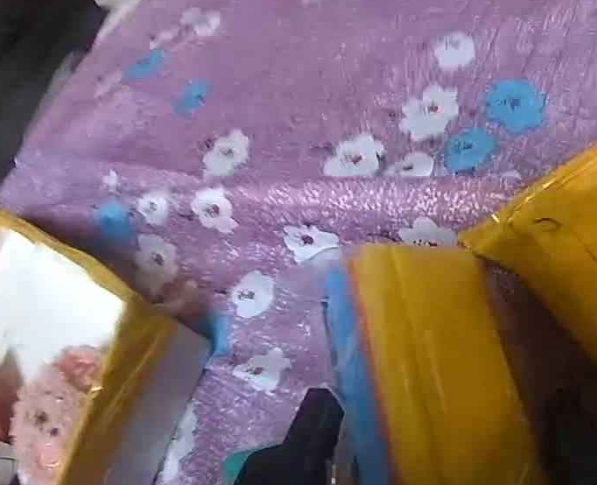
camera distance difference the spot at pixel column 207, row 228 vs the spot at pixel column 579, row 372:
7.5 cm
the spot at pixel column 336, row 460 range from camera:
10.7 cm
the spot at pixel column 162, row 45 depth:
31.5 cm
sensor-to-spot at pixel column 176, row 287 distance:
20.3 cm
